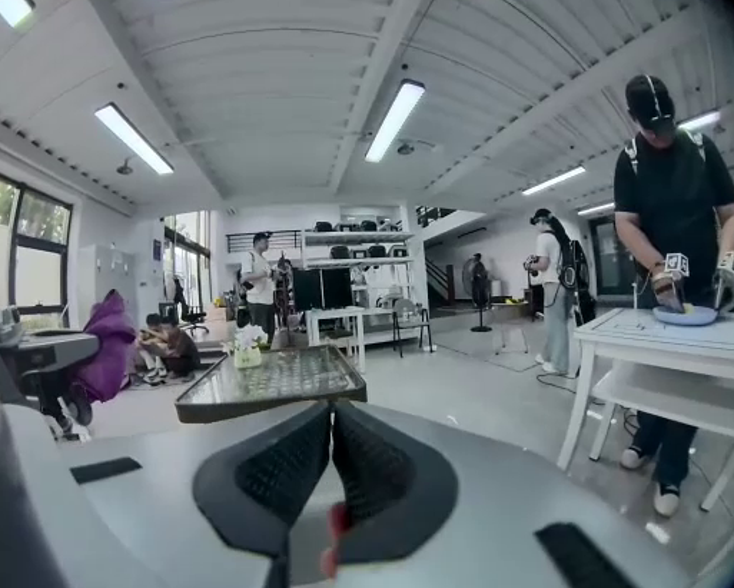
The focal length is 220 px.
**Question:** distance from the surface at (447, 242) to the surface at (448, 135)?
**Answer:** 3.49 m

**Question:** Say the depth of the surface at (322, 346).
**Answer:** 1.22 m

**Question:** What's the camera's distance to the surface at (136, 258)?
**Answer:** 2.42 m

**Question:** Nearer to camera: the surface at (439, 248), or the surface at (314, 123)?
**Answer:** the surface at (314, 123)

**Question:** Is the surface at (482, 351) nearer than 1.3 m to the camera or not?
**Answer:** no

